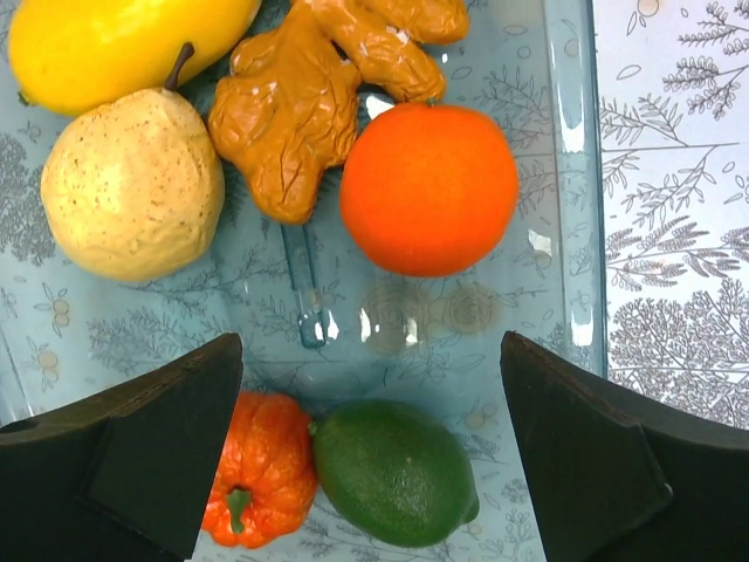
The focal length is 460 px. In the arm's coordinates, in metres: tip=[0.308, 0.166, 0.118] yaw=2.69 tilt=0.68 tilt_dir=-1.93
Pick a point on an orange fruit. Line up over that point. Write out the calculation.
Orange fruit: pixel (430, 184)
Where the gripper would land: (388, 283)
Gap right in the picture ≈ 0.019 m
Gap up in the picture ≈ 0.052 m
Picture right, in the arm's axes = (cos(yaw), sin(yaw)) = (cos(2.69), sin(2.69)) = (-0.900, 0.436)
Picture up, in the arm's axes = (-sin(yaw), cos(yaw)) = (-0.436, -0.900)
Move = gap right × picture right + gap up × picture up = 0.019 × (-0.900, 0.436) + 0.052 × (-0.436, -0.900) = (-0.040, -0.039) m
Target = tip + move = (0.308, 0.166) + (-0.040, -0.039) = (0.268, 0.127) m
Distance to move = √((-0.040)² + (-0.039)²) = 0.056 m
Already lined up (within 0.02 m)? 0.056 ≥ 0.02, so no
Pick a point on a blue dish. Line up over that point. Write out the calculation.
Blue dish: pixel (334, 328)
Where the gripper would land: (388, 283)
Gap right in the picture ≈ -0.031 m
Gap up in the picture ≈ -0.026 m
Picture right, in the arm's axes = (cos(yaw), sin(yaw)) = (cos(2.69), sin(2.69)) = (-0.900, 0.436)
Picture up, in the arm's axes = (-sin(yaw), cos(yaw)) = (-0.436, -0.900)
Move = gap right × picture right + gap up × picture up = -0.031 × (-0.900, 0.436) + (-0.026) × (-0.436, -0.900) = (0.039, 0.010) m
Target = tip + move = (0.308, 0.166) + (0.039, 0.010) = (0.347, 0.176) m
Distance to move = √(0.039² + 0.010²) = 0.040 m
Already lined up (within 0.02 m)? 0.040 ≥ 0.02, so no
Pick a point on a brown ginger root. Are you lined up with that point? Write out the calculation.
Brown ginger root: pixel (282, 120)
Where the gripper would land: (388, 283)
Gap right in the picture ≈ -0.045 m
Gap up in the picture ≈ 0.081 m
Picture right, in the arm's axes = (cos(yaw), sin(yaw)) = (cos(2.69), sin(2.69)) = (-0.900, 0.436)
Picture up, in the arm's axes = (-sin(yaw), cos(yaw)) = (-0.436, -0.900)
Move = gap right × picture right + gap up × picture up = -0.045 × (-0.900, 0.436) + 0.081 × (-0.436, -0.900) = (0.005, -0.093) m
Target = tip + move = (0.308, 0.166) + (0.005, -0.093) = (0.313, 0.073) m
Distance to move = √(0.005² + (-0.093)²) = 0.093 m
Lined up (within 0.02 m)? 0.093 ≥ 0.02, so no
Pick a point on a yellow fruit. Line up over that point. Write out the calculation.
Yellow fruit: pixel (134, 176)
Where the gripper would land: (388, 283)
Gap right in the picture ≈ -0.096 m
Gap up in the picture ≈ 0.056 m
Picture right, in the arm's axes = (cos(yaw), sin(yaw)) = (cos(2.69), sin(2.69)) = (-0.900, 0.436)
Picture up, in the arm's axes = (-sin(yaw), cos(yaw)) = (-0.436, -0.900)
Move = gap right × picture right + gap up × picture up = -0.096 × (-0.900, 0.436) + 0.056 × (-0.436, -0.900) = (0.062, -0.092) m
Target = tip + move = (0.308, 0.166) + (0.062, -0.092) = (0.370, 0.074) m
Distance to move = √(0.062² + (-0.092)²) = 0.111 m
Already lined up (within 0.02 m)? 0.111 ≥ 0.02, so no
